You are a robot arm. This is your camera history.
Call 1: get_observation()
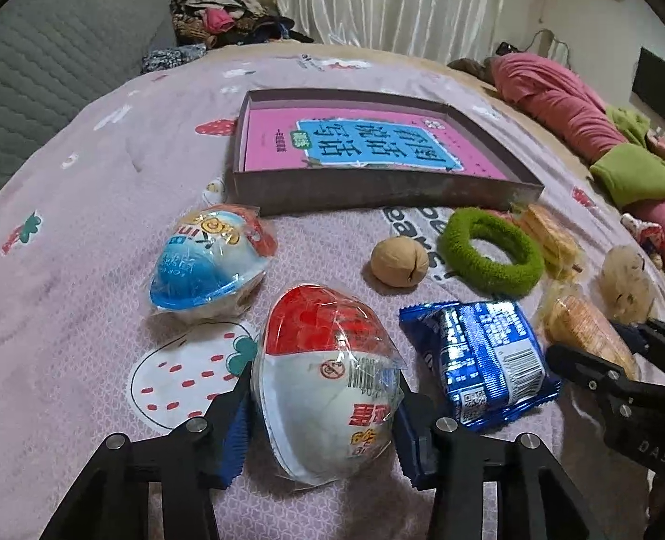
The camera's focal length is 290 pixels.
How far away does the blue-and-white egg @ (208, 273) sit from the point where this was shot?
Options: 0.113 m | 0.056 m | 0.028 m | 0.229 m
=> 0.113 m
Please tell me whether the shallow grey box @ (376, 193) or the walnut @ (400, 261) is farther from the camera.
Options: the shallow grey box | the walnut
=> the shallow grey box
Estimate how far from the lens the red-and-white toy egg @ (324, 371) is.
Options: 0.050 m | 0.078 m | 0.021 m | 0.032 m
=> 0.078 m
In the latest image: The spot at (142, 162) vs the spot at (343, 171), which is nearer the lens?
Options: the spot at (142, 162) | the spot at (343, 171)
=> the spot at (343, 171)
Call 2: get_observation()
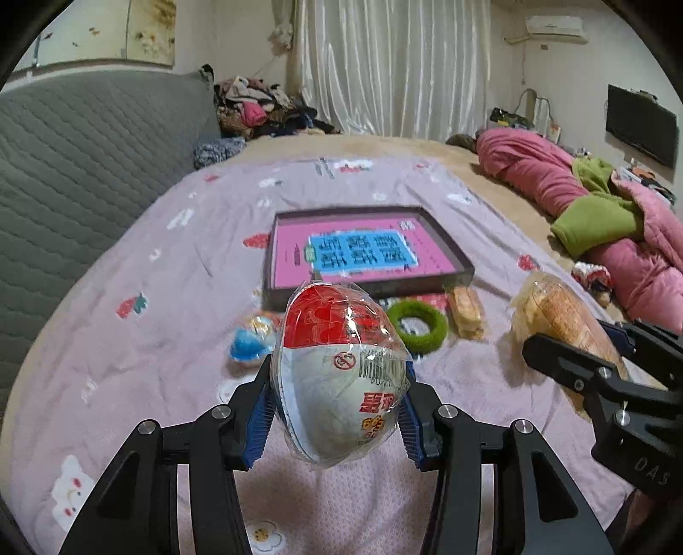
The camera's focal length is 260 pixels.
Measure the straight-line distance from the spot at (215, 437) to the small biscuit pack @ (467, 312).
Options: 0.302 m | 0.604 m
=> 0.302 m
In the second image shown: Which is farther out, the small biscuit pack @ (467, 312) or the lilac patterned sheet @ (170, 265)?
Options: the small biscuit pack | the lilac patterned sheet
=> the lilac patterned sheet
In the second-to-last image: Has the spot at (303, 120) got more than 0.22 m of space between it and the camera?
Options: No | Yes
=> Yes
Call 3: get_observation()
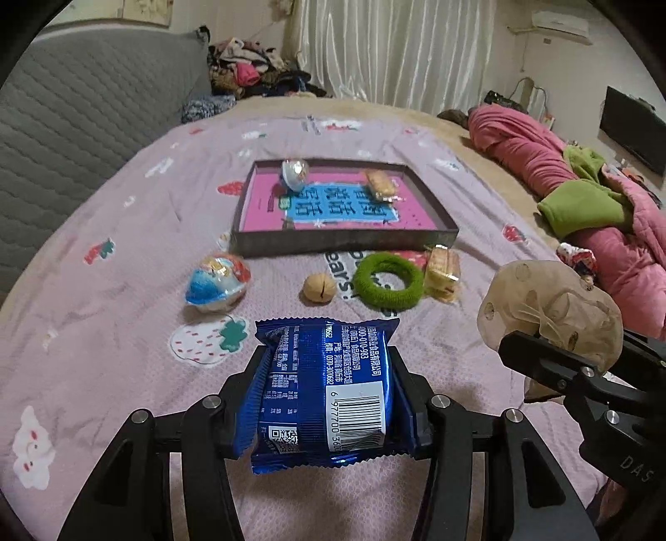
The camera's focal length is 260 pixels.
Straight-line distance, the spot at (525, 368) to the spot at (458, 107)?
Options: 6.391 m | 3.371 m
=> 3.371 m
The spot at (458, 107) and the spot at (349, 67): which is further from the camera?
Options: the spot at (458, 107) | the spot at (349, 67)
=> the spot at (458, 107)
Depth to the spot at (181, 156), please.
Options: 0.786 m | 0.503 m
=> 0.503 m
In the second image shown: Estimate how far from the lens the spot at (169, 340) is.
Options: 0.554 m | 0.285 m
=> 0.285 m
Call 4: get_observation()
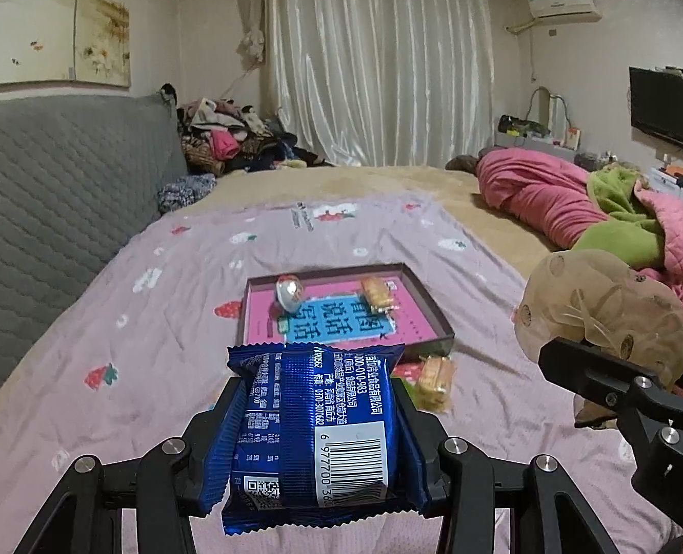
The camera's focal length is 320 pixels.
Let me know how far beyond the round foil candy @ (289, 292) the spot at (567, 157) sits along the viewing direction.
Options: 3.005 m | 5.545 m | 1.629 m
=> 1.629 m
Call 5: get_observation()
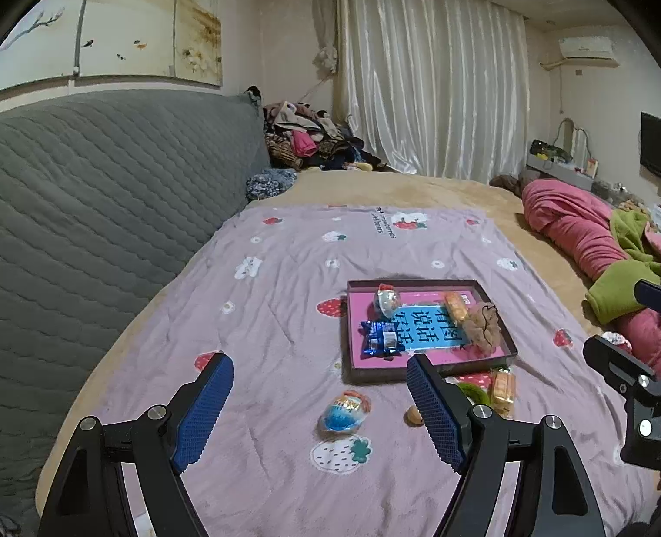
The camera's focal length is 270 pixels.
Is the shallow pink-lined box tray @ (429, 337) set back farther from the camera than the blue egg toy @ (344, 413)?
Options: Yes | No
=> Yes
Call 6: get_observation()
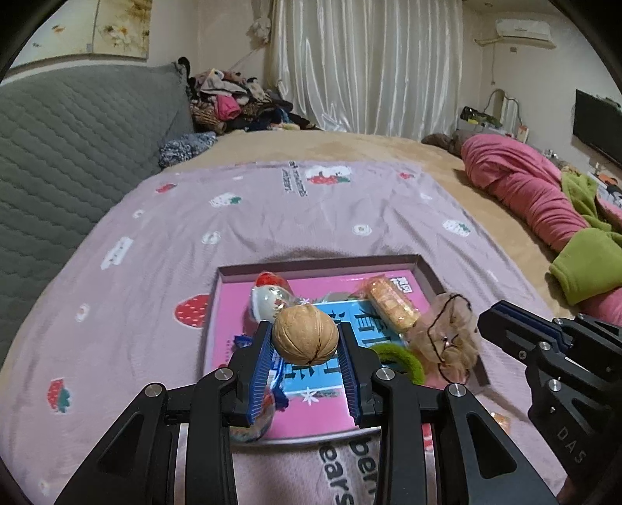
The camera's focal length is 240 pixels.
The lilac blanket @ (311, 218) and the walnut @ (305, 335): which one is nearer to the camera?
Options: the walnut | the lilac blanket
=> the walnut
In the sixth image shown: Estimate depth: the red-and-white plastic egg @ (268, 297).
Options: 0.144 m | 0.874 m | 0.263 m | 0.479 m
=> 0.263 m
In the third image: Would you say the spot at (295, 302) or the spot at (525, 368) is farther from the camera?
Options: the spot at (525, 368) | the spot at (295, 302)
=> the spot at (295, 302)
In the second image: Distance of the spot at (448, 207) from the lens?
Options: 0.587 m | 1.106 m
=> 0.587 m
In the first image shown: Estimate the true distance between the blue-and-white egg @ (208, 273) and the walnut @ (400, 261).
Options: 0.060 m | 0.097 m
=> 0.097 m
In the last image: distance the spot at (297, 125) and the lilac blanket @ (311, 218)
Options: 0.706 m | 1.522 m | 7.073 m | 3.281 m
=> 1.522 m
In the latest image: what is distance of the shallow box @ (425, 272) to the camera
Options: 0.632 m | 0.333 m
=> 0.333 m
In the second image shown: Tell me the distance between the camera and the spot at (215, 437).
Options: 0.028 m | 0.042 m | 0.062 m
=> 0.062 m
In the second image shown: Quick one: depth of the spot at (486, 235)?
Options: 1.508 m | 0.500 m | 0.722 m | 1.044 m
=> 0.500 m
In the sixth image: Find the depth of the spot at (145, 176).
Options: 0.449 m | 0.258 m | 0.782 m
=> 0.782 m
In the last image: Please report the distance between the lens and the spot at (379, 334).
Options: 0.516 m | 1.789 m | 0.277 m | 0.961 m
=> 0.277 m
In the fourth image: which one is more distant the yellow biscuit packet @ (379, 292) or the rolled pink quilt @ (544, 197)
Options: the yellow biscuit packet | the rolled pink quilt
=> the rolled pink quilt
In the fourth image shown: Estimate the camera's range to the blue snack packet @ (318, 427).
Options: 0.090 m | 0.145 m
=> 0.090 m
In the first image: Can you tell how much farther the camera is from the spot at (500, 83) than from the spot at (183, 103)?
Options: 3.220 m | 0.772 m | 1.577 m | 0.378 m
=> 0.378 m
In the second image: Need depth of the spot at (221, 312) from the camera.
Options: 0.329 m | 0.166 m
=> 0.329 m
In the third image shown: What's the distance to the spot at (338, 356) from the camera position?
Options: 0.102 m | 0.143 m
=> 0.102 m
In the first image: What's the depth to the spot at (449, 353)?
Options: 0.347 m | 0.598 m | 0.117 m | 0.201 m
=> 0.117 m
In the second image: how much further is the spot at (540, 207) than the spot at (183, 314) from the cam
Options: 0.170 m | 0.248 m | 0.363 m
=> 0.363 m
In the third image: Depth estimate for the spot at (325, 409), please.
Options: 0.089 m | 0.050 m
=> 0.089 m
